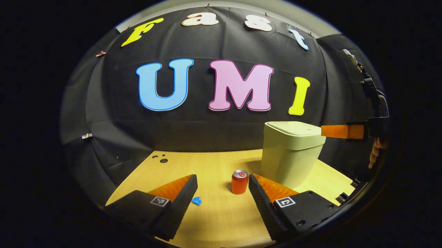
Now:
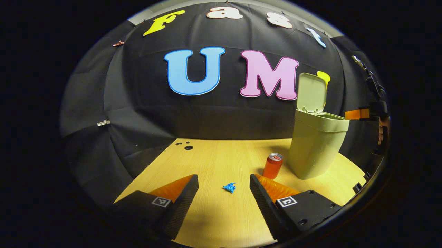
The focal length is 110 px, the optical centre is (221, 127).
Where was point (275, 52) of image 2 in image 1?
[248, 60]
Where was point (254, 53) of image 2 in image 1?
[224, 62]
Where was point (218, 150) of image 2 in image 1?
[191, 163]
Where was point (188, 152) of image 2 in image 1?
[163, 165]
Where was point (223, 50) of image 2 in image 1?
[191, 62]
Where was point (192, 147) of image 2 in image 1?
[167, 160]
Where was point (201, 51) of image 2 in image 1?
[170, 64]
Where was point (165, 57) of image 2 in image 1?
[137, 71]
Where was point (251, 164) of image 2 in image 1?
[222, 178]
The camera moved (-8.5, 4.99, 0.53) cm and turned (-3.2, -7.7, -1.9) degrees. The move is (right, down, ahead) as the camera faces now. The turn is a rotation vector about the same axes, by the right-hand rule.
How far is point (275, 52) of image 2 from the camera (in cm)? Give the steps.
Same point in image 1: (248, 60)
Lens distortion: too large to triangulate
Depth by eye ~ 43.5 cm
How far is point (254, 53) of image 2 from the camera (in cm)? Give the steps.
Same point in image 1: (224, 62)
Lens distortion: too large to triangulate
Depth by eye ~ 44.8 cm
